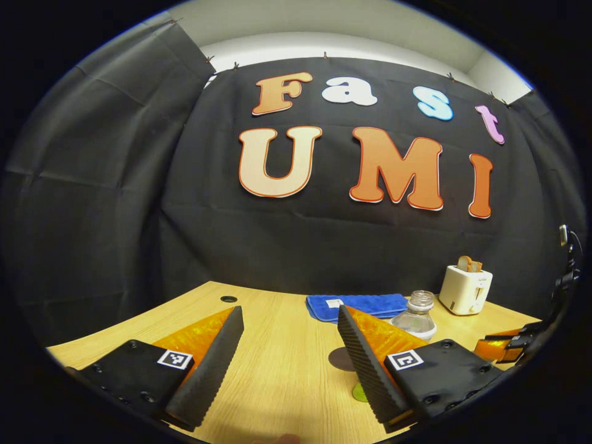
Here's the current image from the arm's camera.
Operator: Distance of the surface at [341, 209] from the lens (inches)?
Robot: 24.4
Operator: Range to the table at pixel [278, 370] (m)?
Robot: 0.241
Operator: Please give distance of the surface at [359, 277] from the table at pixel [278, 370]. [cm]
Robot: 47.1
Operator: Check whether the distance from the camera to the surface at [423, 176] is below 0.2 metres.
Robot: no
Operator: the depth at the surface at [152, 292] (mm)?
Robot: 595
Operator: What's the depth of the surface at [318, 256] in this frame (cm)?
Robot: 64.0
